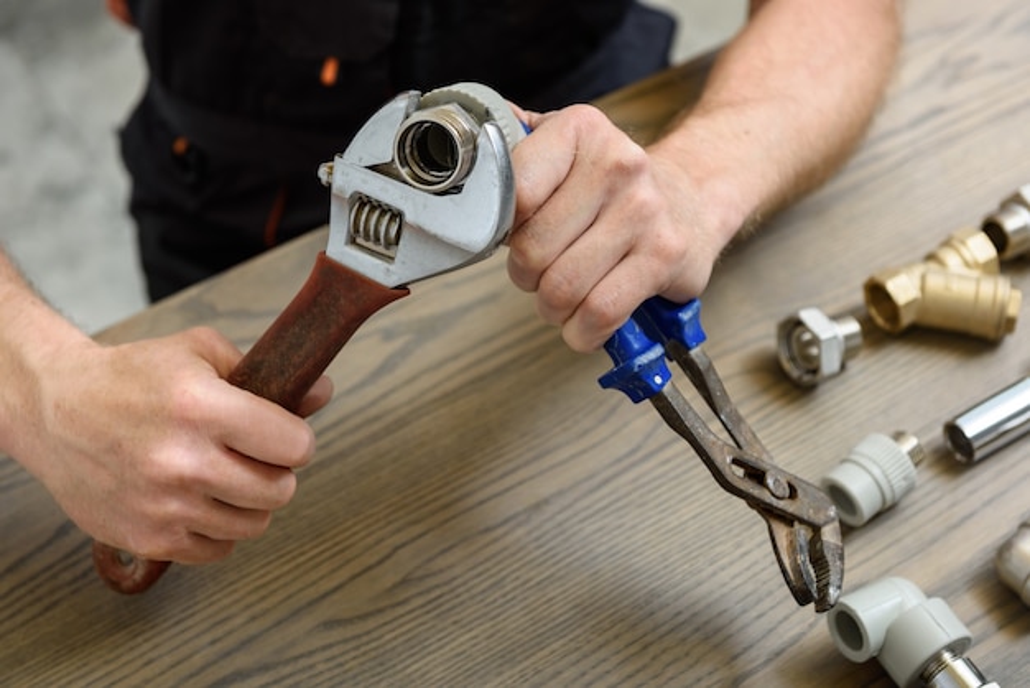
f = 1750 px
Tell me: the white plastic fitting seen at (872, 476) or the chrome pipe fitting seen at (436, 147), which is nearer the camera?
The chrome pipe fitting.
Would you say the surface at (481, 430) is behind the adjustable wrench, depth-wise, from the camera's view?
Yes.
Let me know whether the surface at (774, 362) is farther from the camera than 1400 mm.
No.
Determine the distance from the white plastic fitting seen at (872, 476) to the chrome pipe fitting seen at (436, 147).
Straight line: 284 mm.
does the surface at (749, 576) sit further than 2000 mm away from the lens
No.
